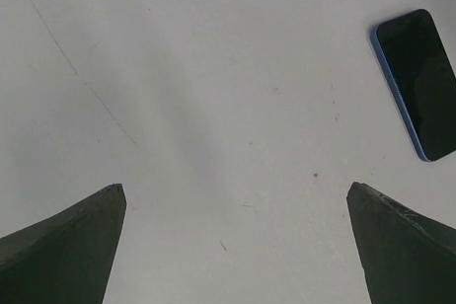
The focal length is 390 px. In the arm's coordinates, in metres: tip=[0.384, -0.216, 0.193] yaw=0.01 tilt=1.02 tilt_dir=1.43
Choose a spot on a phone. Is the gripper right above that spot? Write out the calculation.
Phone: at (416, 65)
Going straight down, the gripper lands at: (186, 184)
Gap right in the picture ≈ 0.227 m
Gap up in the picture ≈ 0.117 m
Picture right, in the arm's axes = (cos(yaw), sin(yaw)) = (cos(0.01), sin(0.01)) = (1.000, 0.010)
Picture up, in the arm's axes = (-sin(yaw), cos(yaw)) = (-0.010, 1.000)
Move = gap right * picture right + gap up * picture up = 0.227 * (1.000, 0.010) + 0.117 * (-0.010, 1.000) = (0.226, 0.119) m
New position = tip + move = (0.384, -0.216) + (0.226, 0.119) = (0.610, -0.097) m
Distance to move = sqrt(0.226^2 + 0.119^2) = 0.255 m
Lined up (within 0.02 m)? 0.255 >= 0.02, so no
